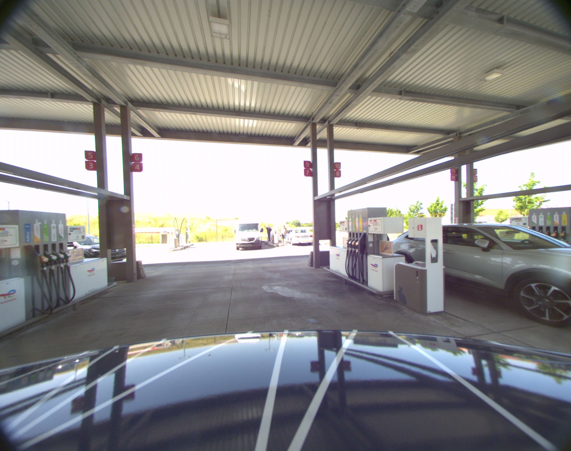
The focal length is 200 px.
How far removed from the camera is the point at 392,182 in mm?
3801

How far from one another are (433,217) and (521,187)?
9.38 metres

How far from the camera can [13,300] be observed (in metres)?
3.26

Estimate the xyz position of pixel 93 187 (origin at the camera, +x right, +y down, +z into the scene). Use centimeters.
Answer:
(-576, -113, 615)

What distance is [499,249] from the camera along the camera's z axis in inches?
141

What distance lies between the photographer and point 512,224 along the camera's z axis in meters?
7.46

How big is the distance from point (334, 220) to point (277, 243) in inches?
407

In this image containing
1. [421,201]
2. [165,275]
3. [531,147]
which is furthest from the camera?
[421,201]

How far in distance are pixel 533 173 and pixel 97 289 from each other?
108ft

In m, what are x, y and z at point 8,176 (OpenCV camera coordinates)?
(-4.24, -0.75, 3.15)

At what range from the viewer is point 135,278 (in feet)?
22.2

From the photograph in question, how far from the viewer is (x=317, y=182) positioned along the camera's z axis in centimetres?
765

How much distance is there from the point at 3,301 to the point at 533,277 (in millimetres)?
8034

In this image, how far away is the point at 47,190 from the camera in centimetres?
377

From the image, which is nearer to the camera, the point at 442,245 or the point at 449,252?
the point at 442,245

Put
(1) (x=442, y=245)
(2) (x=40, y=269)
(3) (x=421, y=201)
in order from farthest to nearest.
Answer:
1. (3) (x=421, y=201)
2. (2) (x=40, y=269)
3. (1) (x=442, y=245)

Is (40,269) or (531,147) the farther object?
(40,269)

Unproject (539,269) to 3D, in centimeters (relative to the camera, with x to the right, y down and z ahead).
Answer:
(377, 66, 298)

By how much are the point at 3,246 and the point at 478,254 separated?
804cm

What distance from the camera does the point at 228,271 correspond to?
28.1ft

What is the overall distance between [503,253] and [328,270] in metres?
5.09

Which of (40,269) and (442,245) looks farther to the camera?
(40,269)

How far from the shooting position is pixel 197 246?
62.9ft
